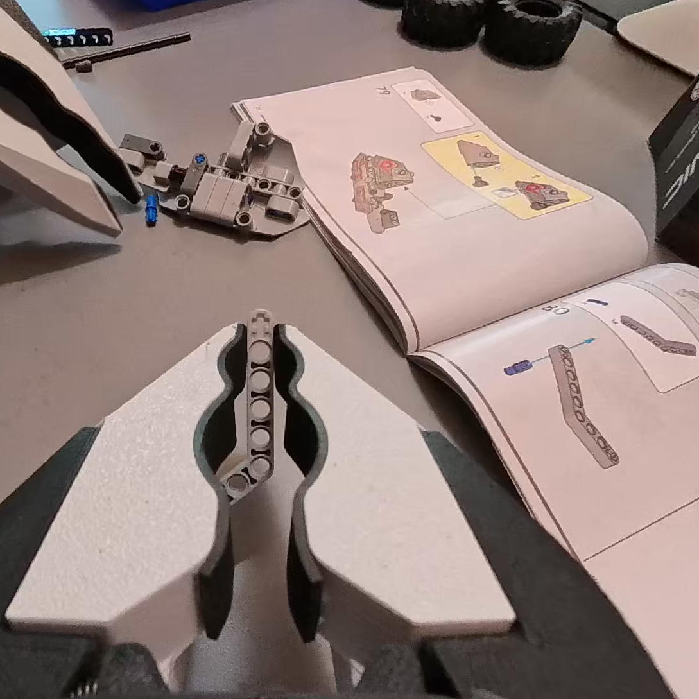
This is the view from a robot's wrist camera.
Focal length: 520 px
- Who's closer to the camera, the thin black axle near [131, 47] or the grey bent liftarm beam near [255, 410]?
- The grey bent liftarm beam
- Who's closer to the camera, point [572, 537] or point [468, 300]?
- Point [572, 537]
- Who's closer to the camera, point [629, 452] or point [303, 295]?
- Point [629, 452]
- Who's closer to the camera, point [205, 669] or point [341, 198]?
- Point [205, 669]
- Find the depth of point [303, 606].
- 14.4 cm
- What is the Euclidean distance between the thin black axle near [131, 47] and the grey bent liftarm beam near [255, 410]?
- 30.8 cm
